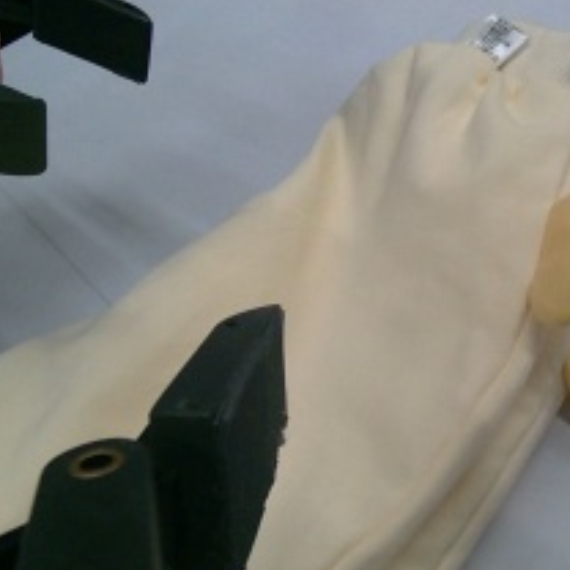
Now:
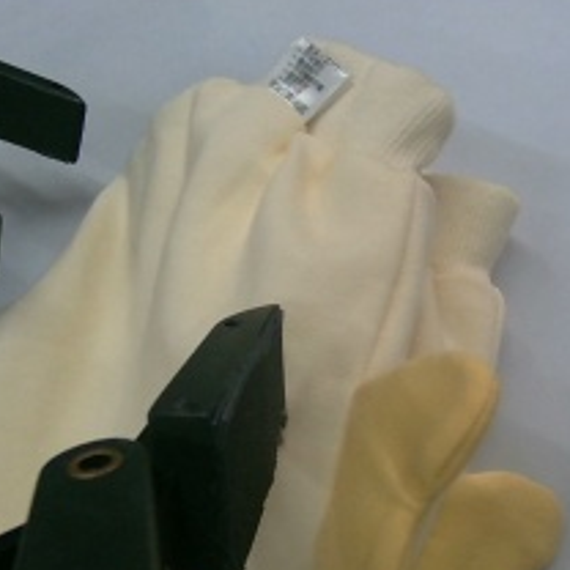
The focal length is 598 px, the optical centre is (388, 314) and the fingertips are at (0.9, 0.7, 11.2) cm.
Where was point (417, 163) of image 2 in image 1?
out of view
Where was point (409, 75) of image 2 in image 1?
out of view
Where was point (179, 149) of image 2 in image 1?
[400, 89]
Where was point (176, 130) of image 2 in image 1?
[398, 76]
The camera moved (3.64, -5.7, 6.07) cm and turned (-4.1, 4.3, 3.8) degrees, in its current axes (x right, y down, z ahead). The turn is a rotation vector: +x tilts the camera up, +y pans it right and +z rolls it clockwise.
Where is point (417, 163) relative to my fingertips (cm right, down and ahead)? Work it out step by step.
In image 1: out of view, so can't triangulate
Estimated depth ≈ 13.7 cm
Right of the camera = (x - centre x) * depth / focal length = (417 - 388) * 13.7 / 598 = 0.7 cm
Down from the camera = (y - centre y) * depth / focal length = (163 - 314) * 13.7 / 598 = -3.5 cm
Offset = (right, down, depth) - fingertips = (0.7, -3.5, 13.7) - (0.9, 0.7, 11.2) = (-0.2, -4.2, 2.5) cm
Between the fingers? no
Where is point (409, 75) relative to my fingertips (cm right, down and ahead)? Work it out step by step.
In image 1: out of view, so can't triangulate
Estimated depth ≈ 14.4 cm
Right of the camera = (x - centre x) * depth / focal length = (409 - 388) * 14.4 / 598 = 0.5 cm
Down from the camera = (y - centre y) * depth / focal length = (75 - 314) * 14.4 / 598 = -5.8 cm
Offset = (right, down, depth) - fingertips = (0.5, -5.8, 14.4) - (0.9, 0.7, 11.2) = (-0.4, -6.5, 3.2) cm
Between the fingers? no
